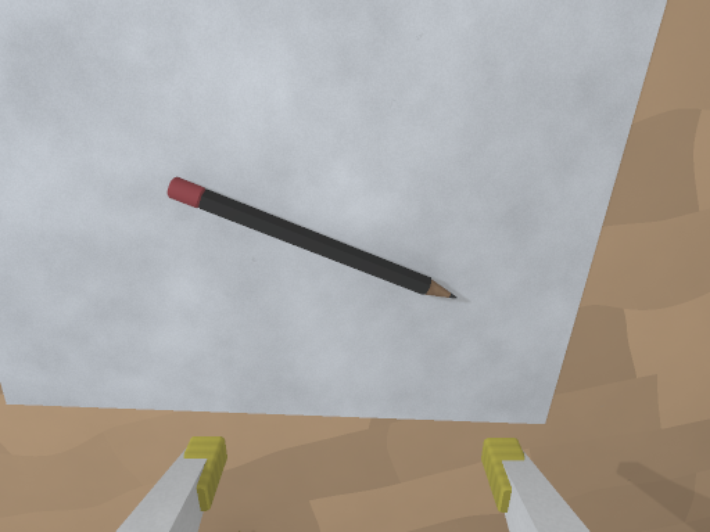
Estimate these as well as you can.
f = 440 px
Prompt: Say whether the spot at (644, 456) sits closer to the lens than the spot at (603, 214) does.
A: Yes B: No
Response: B: No

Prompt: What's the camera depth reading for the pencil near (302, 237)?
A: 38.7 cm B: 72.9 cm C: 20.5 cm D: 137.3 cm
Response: C: 20.5 cm

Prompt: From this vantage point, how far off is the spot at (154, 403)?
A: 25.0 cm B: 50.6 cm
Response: A: 25.0 cm

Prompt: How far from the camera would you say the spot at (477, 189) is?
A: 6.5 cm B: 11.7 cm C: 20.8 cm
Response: C: 20.8 cm

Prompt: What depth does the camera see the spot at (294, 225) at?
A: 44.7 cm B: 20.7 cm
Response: B: 20.7 cm

